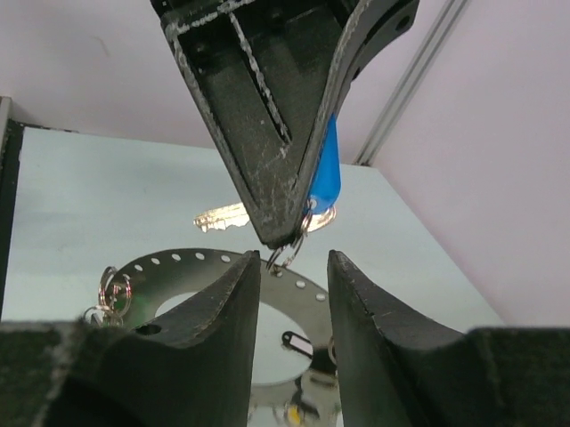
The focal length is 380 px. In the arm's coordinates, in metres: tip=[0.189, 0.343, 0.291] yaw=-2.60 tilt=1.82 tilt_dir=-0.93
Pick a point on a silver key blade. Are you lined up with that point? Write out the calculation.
Silver key blade: at (222, 216)
Going straight down, the gripper lands at: (293, 258)
Offset right in the picture ≈ -0.032 m
Offset up in the picture ≈ 0.010 m
Picture right, in the arm's axes = (cos(yaw), sin(yaw)) = (cos(-2.60), sin(-2.60)) = (-0.857, -0.516)
Picture up, in the arm's axes = (-sin(yaw), cos(yaw)) = (0.516, -0.857)
Move = offset right × picture right + offset up × picture up = -0.032 × (-0.857, -0.516) + 0.010 × (0.516, -0.857) = (0.033, 0.008) m
Goal = tip + move = (0.189, 0.343) + (0.033, 0.008) = (0.222, 0.351) m
Length of the move = √(0.033² + 0.008²) = 0.034 m
Lined up (within 0.02 m)? 0.034 ≥ 0.02, so no
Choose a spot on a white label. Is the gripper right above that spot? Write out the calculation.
White label: at (297, 342)
Going straight down, the gripper lands at: (293, 258)
Offset right in the picture ≈ 0.107 m
Offset up in the picture ≈ 0.174 m (as if seen from straight overhead; perspective puts the point's pixel below the landing spot)
Picture right, in the arm's axes = (cos(yaw), sin(yaw)) = (cos(-2.60), sin(-2.60)) = (-0.857, -0.516)
Picture up, in the arm's axes = (-sin(yaw), cos(yaw)) = (0.516, -0.857)
Move = offset right × picture right + offset up × picture up = 0.107 × (-0.857, -0.516) + 0.174 × (0.516, -0.857) = (-0.002, -0.204) m
Goal = tip + move = (0.189, 0.343) + (-0.002, -0.204) = (0.187, 0.139) m
Length of the move = √((-0.002)² + (-0.204)²) = 0.204 m
Lined up (within 0.02 m)? 0.204 ≥ 0.02, so no
